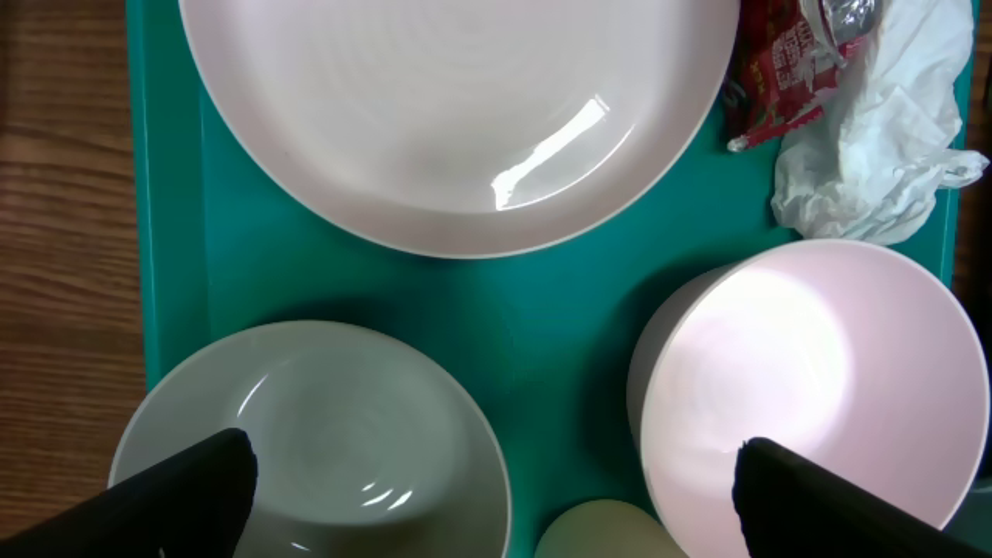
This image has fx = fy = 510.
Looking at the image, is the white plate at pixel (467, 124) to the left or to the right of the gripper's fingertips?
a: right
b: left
b
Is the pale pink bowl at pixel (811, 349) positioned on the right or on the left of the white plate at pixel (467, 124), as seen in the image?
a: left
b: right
b
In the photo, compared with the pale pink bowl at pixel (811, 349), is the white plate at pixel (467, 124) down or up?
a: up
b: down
a
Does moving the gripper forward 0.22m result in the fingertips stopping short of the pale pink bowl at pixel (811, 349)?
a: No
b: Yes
a
